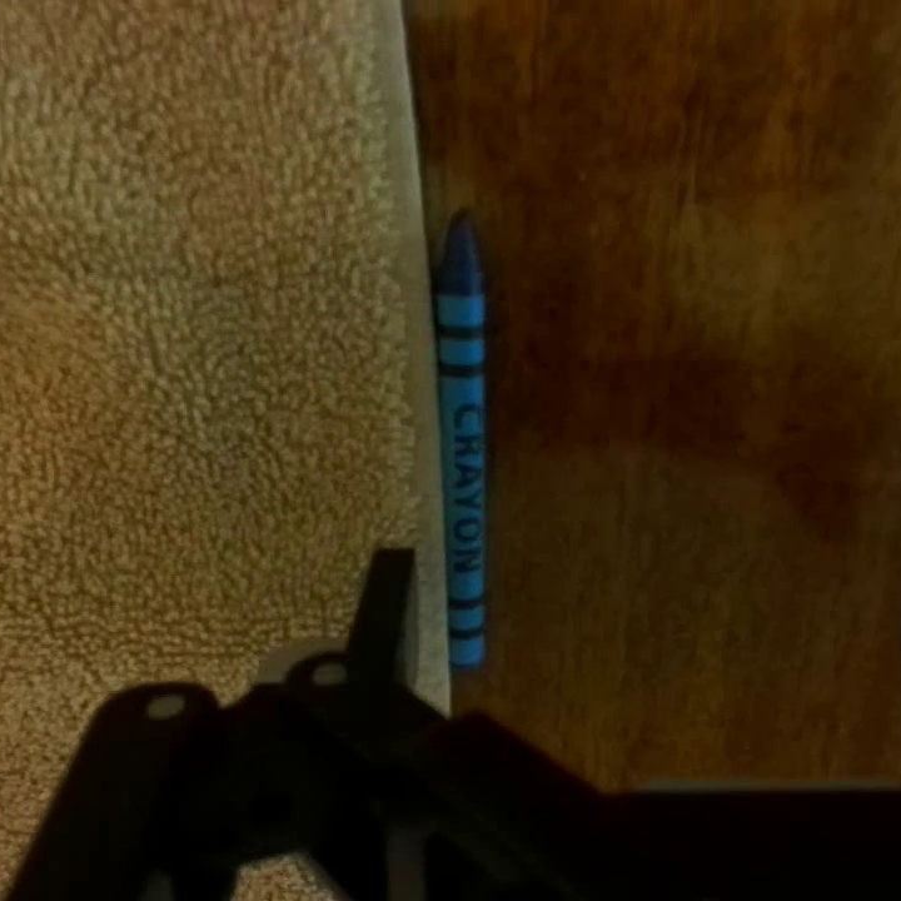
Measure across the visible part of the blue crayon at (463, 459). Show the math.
Physical span: about 8.7 cm
Edges: (457, 216), (469, 666)
Span in the image = sqrt((469 - 457)^2 + (666 - 216)^2) = 450 px
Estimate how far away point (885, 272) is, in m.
0.156
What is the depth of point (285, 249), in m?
0.155
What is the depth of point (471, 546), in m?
0.173
